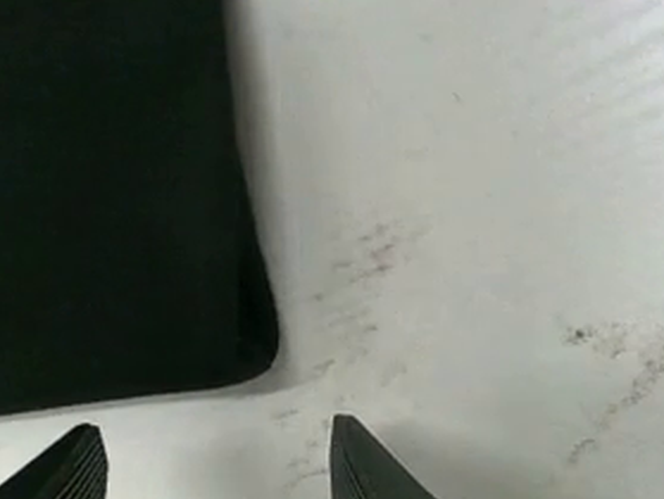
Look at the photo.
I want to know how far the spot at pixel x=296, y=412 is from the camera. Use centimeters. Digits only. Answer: 17.2
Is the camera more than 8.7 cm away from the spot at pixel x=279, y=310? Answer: yes
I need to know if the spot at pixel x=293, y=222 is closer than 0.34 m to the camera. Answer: yes
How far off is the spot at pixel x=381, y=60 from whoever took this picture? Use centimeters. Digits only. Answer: 16.2
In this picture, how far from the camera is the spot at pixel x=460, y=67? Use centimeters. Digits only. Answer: 15.6
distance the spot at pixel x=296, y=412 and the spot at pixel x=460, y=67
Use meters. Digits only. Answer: 0.067
